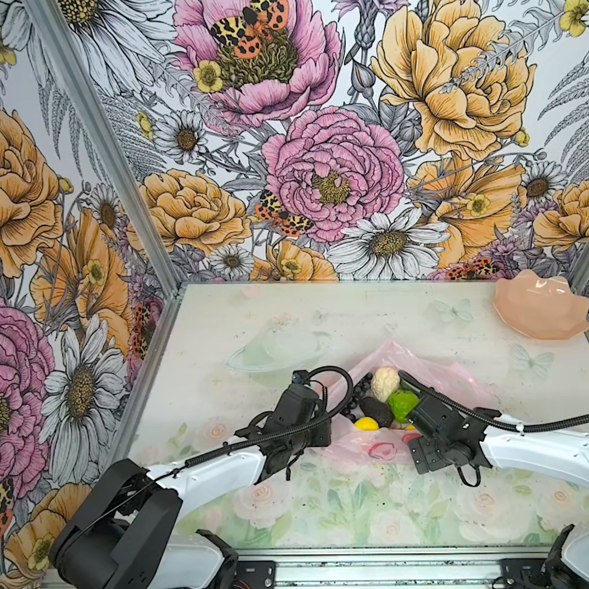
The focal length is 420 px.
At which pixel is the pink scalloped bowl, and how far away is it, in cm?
(541, 308), 113.8 cm
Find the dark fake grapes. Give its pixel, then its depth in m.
(354, 397), 0.957 m
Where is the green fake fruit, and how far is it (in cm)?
(400, 401), 91.6 cm
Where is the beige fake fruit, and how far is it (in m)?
(382, 383), 0.959 m
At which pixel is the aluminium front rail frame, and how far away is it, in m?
(309, 583), 0.769 m
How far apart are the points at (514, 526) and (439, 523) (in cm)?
14.7
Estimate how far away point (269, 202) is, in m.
1.07
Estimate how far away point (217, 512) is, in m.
0.84
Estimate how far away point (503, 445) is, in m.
0.58
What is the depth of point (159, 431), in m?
0.94
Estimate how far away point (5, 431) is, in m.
0.68
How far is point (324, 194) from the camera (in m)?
1.06
